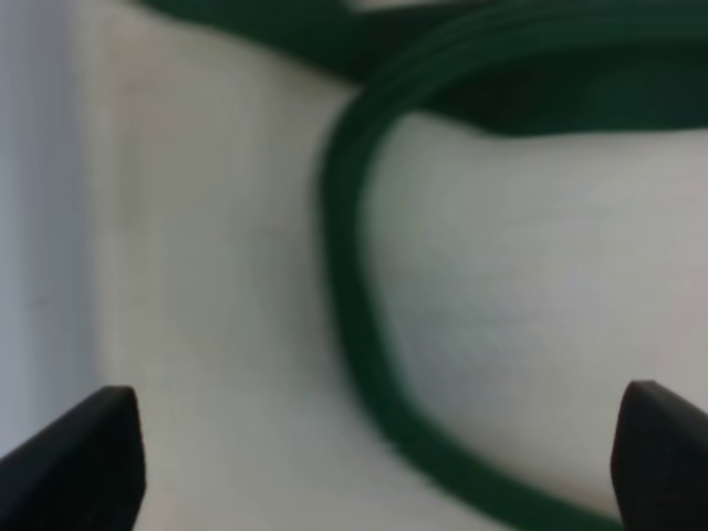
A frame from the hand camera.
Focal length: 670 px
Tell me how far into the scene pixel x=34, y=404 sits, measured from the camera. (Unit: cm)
about 20.7 cm

